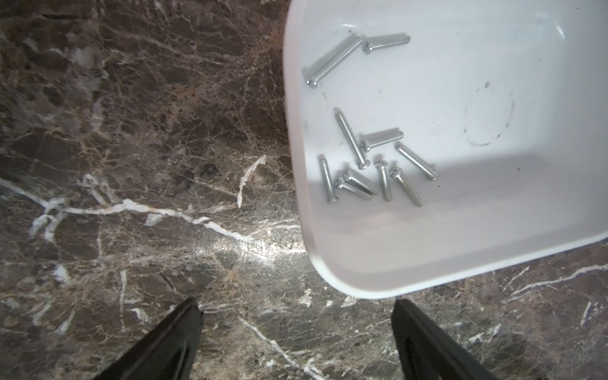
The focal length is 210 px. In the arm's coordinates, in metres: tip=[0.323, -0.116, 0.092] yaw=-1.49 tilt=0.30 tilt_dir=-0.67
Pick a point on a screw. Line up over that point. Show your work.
Screw: at (395, 173)
Going straight down, the gripper lands at: (277, 234)
Error right in the image ≈ 0.092 m
Error up in the image ≈ 0.044 m
Image right, in the arm's axes = (cos(yaw), sin(yaw)) = (cos(-1.49), sin(-1.49)) = (0.081, -0.997)
Image up, in the arm's axes = (-sin(yaw), cos(yaw)) = (0.997, 0.081)
Move = error right * image right + error up * image up = 0.092 * (0.081, -0.997) + 0.044 * (0.997, 0.081) = (0.051, -0.088) m
Target = tip + move = (0.323, -0.116) + (0.051, -0.088) = (0.374, -0.204) m
Length of the move = sqrt(0.051^2 + (-0.088)^2) = 0.102 m
Lined up to begin with (within 0.02 m)? 0.102 >= 0.02, so no
